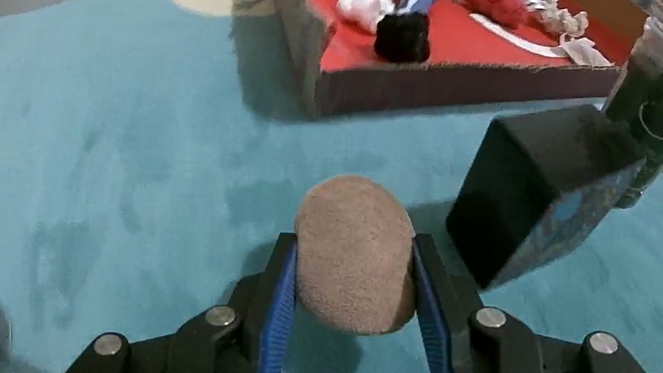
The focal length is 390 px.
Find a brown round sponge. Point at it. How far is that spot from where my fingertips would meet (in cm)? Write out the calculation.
Where the fingertips would meet: at (353, 247), depth ≈ 13.1 cm
Brown round sponge: at (354, 256), depth ≈ 10.7 cm
Forward = object depth - fingertip depth = 10.7 - 13.1 = -2.4 cm
Right of the fingertips ≈ 0.0 cm
Down from the fingertips ≈ -0.4 cm
Distance = sqrt(forward^2 + right^2 + down^2) = sqrt((-2.4)^2 + 0.0^2 + (-0.4)^2) = 2.4 cm
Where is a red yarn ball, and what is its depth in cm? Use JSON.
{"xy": [495, 3], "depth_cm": 34.9}
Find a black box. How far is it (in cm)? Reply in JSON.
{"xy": [536, 195], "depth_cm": 11.9}
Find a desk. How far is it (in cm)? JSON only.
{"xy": [89, 151], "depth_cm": 18.1}
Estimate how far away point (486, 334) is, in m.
0.072
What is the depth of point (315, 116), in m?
0.223
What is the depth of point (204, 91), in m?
0.231
